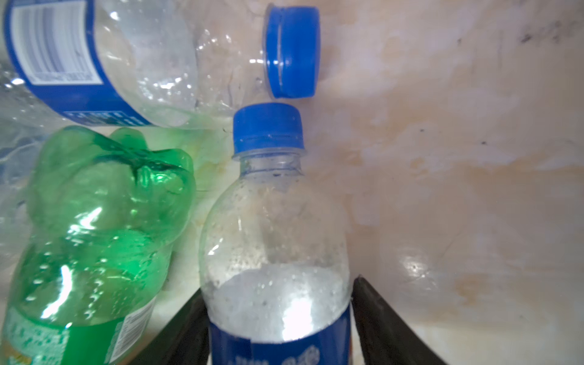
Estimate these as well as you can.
viewer distance to the blue label at x=274, y=352 - 64 mm
depth to the spot at pixel x=120, y=49 - 68 mm
lens-to-spot at pixel x=370, y=48 distance - 95 mm
sensor-to-spot at pixel x=230, y=354 distance - 67 mm
